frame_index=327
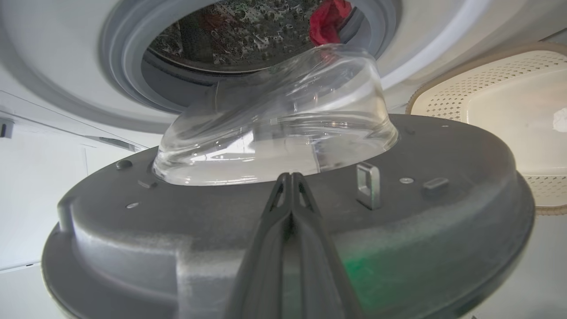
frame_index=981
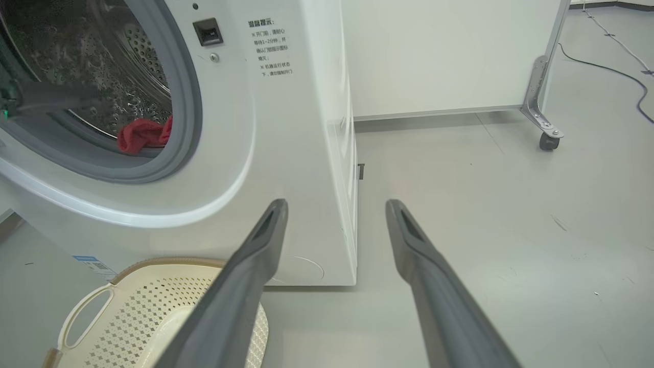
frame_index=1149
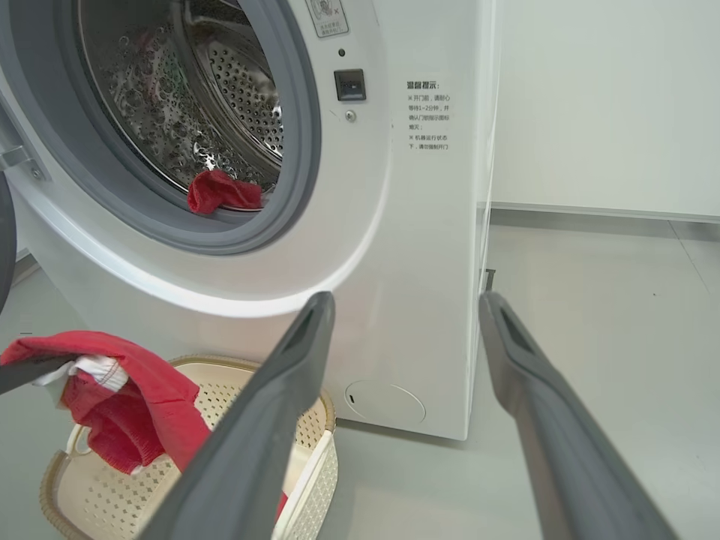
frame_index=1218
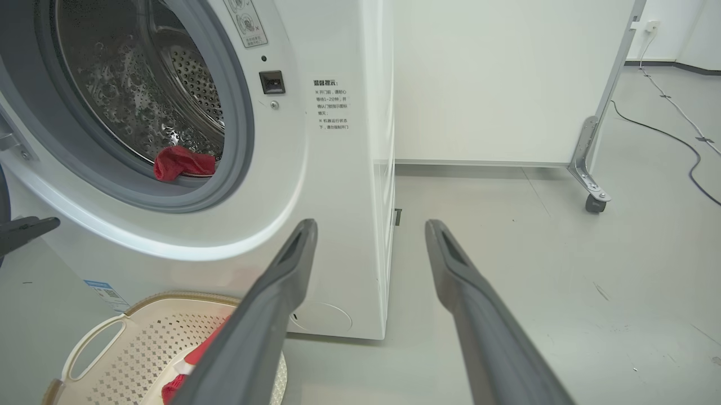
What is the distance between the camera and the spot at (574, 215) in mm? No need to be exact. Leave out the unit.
756
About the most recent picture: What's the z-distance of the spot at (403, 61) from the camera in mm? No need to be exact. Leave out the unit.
738
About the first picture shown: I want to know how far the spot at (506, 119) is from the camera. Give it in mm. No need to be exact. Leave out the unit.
363
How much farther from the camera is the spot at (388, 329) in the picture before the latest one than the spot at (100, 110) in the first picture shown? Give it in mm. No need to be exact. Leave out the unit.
130
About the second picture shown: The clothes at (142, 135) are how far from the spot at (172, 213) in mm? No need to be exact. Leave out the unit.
137
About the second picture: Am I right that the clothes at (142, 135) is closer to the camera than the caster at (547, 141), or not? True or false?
true
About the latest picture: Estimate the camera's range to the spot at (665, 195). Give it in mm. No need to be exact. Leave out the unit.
788
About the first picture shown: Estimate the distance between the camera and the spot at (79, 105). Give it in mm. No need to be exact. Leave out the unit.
237
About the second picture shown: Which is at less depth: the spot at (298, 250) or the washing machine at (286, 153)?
washing machine at (286, 153)
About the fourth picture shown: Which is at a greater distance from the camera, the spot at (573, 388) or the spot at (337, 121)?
spot at (573, 388)
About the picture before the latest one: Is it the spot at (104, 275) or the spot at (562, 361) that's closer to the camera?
spot at (104, 275)
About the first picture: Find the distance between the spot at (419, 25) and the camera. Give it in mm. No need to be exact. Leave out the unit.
198
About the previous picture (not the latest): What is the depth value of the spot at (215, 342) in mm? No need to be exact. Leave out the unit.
491
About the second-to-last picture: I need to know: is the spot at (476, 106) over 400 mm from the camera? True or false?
false
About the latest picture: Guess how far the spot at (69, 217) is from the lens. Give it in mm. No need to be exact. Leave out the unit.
396
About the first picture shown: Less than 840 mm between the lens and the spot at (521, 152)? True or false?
true
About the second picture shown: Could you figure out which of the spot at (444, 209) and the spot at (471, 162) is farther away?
spot at (471, 162)
